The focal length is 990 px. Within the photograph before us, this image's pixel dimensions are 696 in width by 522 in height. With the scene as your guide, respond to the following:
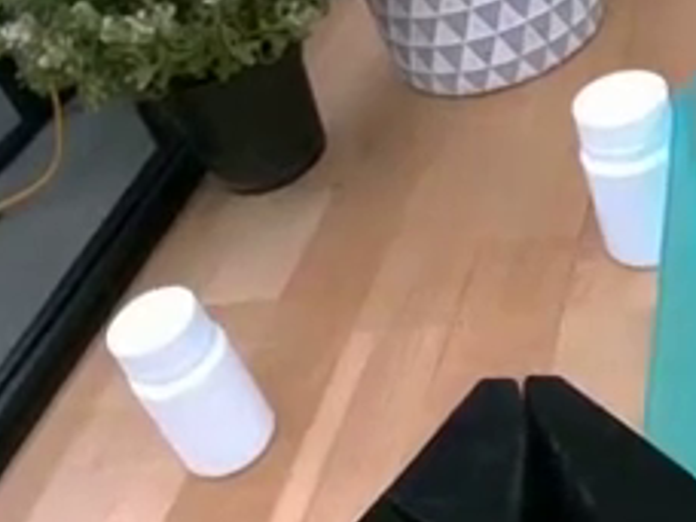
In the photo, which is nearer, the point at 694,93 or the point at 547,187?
the point at 694,93

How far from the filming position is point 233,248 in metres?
0.527

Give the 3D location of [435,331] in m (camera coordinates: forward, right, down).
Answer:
(0.417, 0.037, 0.030)

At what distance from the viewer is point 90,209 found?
2791mm

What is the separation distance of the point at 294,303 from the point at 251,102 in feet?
0.381

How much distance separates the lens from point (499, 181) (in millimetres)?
484

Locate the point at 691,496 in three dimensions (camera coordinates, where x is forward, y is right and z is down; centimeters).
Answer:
(7.5, 2.7, 1.8)

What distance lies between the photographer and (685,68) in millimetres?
499

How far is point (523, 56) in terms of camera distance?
537 millimetres

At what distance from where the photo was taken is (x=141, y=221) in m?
0.564

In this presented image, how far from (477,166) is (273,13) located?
128 mm

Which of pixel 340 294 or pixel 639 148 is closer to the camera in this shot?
pixel 639 148

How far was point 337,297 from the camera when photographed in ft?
1.510

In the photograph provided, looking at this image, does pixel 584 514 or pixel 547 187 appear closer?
pixel 584 514

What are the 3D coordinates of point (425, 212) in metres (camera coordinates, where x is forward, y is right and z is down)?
(0.487, 0.039, -0.024)

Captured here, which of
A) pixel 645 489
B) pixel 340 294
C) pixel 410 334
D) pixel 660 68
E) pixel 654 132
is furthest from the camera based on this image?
pixel 660 68

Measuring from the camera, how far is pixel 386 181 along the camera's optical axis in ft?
1.715

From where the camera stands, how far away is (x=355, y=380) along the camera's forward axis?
41.2cm

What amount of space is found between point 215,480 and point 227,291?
12.5 cm

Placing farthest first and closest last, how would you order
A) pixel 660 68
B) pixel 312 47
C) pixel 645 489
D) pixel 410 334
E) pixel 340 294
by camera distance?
1. pixel 312 47
2. pixel 660 68
3. pixel 340 294
4. pixel 410 334
5. pixel 645 489

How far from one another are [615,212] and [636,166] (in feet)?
0.079

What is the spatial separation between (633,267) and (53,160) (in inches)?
116.53
